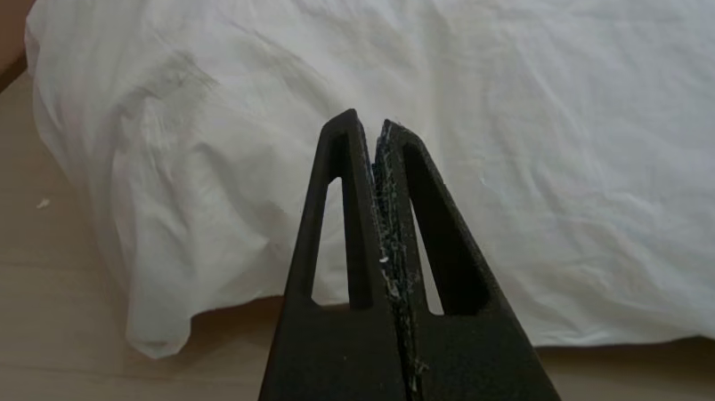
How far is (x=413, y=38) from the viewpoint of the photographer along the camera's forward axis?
1.677 feet

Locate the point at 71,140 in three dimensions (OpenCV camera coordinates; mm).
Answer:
(-326, -68, 631)

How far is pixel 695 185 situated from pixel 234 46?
44.3cm

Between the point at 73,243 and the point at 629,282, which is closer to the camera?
the point at 629,282

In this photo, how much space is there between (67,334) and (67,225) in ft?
0.843

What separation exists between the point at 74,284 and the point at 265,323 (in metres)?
0.342

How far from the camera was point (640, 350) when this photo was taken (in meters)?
0.858

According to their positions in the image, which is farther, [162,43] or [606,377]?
[606,377]

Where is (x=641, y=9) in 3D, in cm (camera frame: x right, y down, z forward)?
(25.3, -17.1, 50.9)

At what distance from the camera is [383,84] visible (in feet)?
1.699

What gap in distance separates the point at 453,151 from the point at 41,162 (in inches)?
39.42

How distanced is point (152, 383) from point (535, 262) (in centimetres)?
56.0

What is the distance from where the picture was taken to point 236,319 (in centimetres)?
89.4

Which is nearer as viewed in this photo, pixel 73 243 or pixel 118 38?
pixel 118 38

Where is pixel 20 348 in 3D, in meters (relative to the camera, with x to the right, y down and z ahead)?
(-0.510, 0.225, 0.851)

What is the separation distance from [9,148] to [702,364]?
1368 millimetres

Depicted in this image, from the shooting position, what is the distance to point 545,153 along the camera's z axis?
0.543 meters

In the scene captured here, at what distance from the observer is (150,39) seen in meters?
0.530

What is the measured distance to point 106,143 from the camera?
0.591 m

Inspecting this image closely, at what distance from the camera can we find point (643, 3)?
50.9 cm

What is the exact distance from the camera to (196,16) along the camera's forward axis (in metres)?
0.513
